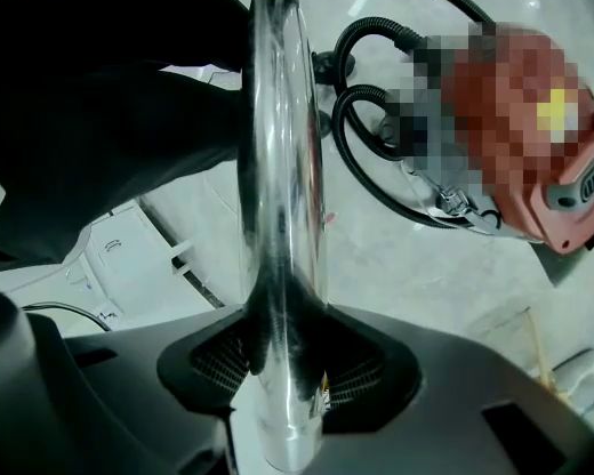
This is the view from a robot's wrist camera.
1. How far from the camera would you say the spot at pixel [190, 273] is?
approx. 1588mm
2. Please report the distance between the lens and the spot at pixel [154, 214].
approx. 1405mm
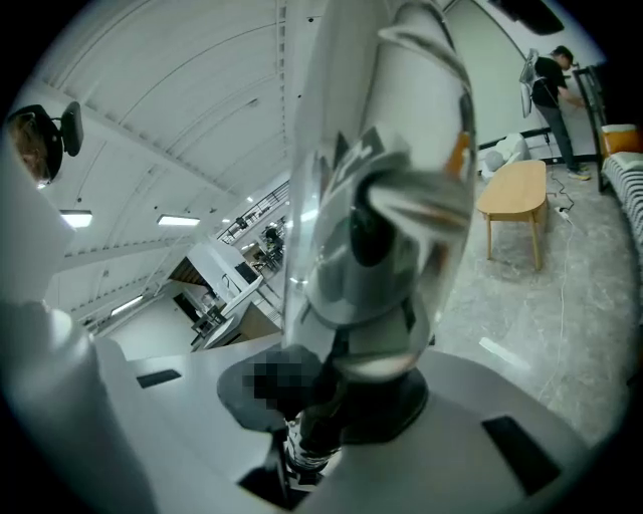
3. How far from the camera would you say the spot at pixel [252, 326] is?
approx. 1158mm
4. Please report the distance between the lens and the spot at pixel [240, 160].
approx. 2590mm
